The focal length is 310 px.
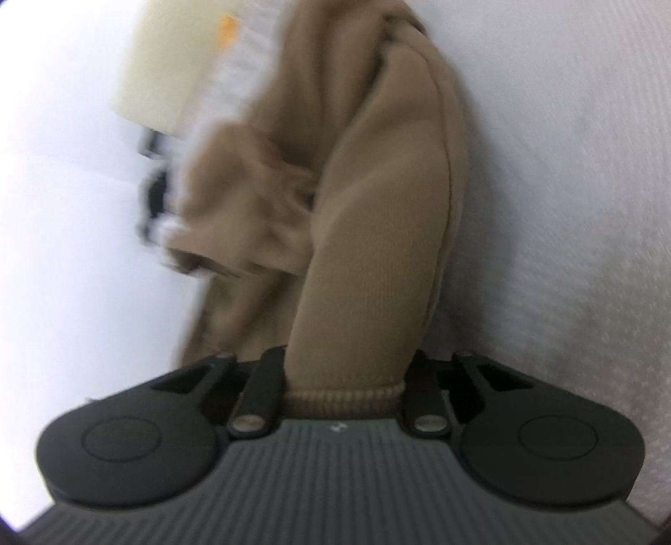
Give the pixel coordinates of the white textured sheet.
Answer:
[566, 210]

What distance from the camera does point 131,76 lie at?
0.79 meters

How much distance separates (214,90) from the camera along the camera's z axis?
0.71m

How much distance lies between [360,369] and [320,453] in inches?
1.09

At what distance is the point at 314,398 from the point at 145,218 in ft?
4.95

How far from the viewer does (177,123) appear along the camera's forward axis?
101.2 cm

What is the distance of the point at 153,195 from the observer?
1207mm

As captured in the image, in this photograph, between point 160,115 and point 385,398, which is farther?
point 160,115

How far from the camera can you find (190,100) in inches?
37.15

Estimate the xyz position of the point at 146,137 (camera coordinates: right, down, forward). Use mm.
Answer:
(-904, -599, 1126)

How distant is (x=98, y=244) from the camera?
1113 mm

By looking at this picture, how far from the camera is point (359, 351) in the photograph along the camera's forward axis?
3.05 inches

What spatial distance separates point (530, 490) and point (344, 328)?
0.193 feet

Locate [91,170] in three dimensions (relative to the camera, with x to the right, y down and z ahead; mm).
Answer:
(-1311, -505, 1163)

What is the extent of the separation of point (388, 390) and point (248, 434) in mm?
35

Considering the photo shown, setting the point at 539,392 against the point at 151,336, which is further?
the point at 151,336

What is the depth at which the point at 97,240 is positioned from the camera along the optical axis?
111.0 centimetres

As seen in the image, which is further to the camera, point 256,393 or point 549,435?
point 256,393
